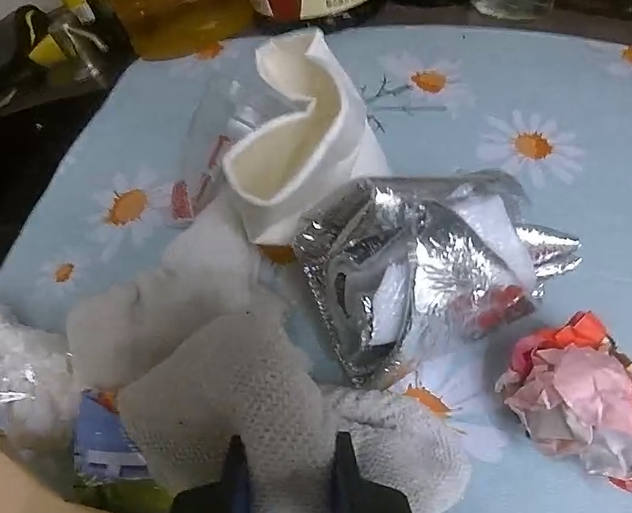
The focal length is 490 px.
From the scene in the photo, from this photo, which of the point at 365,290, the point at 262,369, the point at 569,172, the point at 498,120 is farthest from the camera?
the point at 498,120

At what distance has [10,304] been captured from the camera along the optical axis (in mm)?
247

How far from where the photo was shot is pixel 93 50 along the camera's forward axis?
1.240 ft

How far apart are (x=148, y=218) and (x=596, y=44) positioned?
30.5 centimetres

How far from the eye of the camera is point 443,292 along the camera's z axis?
5.40 inches

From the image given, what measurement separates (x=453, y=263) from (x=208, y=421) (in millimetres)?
81

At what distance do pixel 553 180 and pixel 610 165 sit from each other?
3.5cm

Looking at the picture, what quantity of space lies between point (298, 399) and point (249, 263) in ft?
0.265

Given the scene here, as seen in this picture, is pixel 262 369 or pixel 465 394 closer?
pixel 262 369

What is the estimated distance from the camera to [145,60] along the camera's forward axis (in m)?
0.368

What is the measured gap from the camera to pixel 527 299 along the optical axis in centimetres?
15.5

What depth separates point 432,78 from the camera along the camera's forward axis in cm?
26.9

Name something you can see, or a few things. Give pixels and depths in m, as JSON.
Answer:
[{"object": "white paper towel", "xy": [243, 392], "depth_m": 0.114}, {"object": "foil wrapper", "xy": [417, 281], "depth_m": 0.134}]

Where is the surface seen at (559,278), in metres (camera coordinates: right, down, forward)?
(0.100, 0.006, 0.182)

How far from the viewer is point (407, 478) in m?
0.123

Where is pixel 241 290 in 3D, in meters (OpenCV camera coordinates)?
(-0.027, 0.012, 0.177)

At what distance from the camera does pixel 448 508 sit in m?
0.143

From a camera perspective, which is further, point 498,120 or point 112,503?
point 498,120
